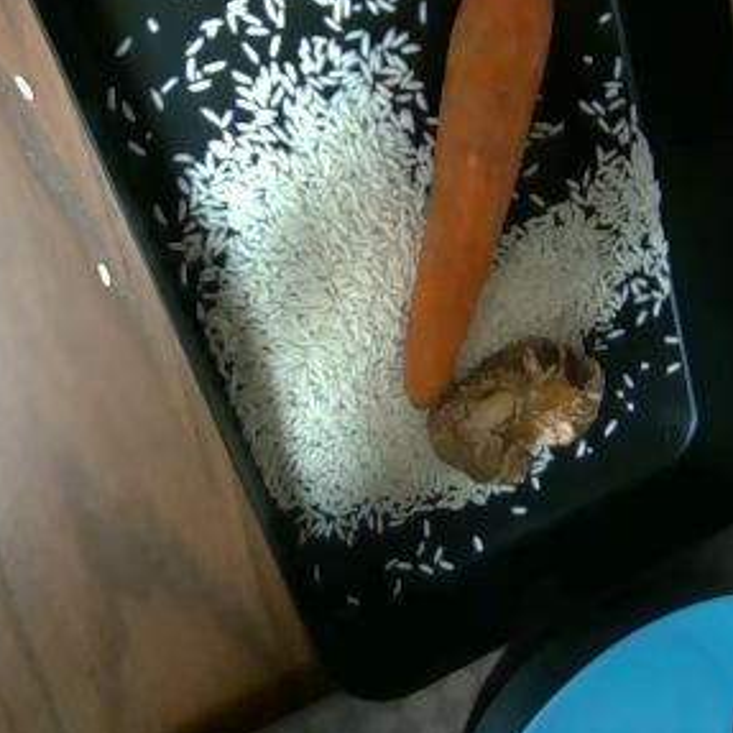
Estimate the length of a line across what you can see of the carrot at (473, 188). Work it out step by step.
Physical span ≈ 2.3 cm
Endpoints: (435, 179), (509, 197)
Span in pixels = √((509 - 435)² + (197 - 179)²) = 76 px
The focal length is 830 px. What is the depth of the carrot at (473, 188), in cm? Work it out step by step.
Depth = focal length · physical span / span in pixels = 830 · 2.3 / 76 = 25.1 cm
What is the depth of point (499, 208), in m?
0.253
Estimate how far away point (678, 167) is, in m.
0.284
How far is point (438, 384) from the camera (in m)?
0.275
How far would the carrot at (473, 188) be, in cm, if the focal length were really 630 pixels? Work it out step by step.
Depth = focal length · physical span / span in pixels = 630 · 2.3 / 76 = 19.1 cm
